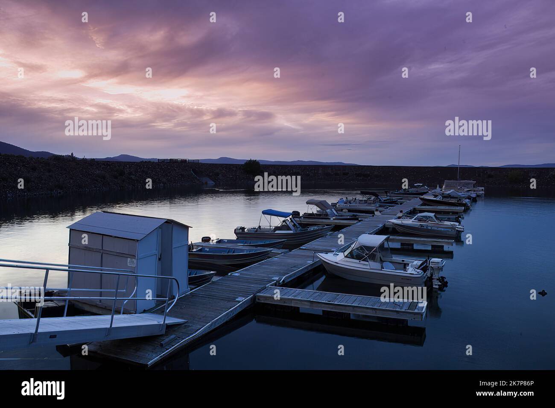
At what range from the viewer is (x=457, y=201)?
184 ft

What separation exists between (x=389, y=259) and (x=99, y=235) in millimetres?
13187

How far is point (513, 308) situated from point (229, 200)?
178 feet

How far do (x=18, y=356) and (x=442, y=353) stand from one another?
509 inches

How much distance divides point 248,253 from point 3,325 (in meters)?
14.3

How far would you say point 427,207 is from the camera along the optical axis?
172 feet

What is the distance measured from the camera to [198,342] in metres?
12.5

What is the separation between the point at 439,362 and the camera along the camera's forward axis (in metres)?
12.4

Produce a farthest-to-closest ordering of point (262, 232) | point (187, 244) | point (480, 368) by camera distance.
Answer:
1. point (262, 232)
2. point (187, 244)
3. point (480, 368)

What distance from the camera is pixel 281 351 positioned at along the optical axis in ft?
42.7

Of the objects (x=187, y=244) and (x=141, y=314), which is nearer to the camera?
(x=141, y=314)

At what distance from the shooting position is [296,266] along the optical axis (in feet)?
66.3

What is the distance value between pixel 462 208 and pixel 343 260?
3759 cm

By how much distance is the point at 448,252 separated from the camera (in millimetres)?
29094

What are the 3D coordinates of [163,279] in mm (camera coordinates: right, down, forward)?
(-4061, 2705, 14414)

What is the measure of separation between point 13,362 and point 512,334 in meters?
16.2

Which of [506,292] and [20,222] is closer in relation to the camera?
[506,292]

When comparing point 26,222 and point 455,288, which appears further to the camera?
point 26,222

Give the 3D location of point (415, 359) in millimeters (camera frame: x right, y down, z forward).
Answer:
(4270, 4824, 12484)

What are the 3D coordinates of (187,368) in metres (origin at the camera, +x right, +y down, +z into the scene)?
(-2.55, 4.64, 11.41)

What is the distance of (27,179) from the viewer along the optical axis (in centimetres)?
7162

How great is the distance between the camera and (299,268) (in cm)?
1984

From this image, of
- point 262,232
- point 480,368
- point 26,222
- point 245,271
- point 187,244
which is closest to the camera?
point 480,368
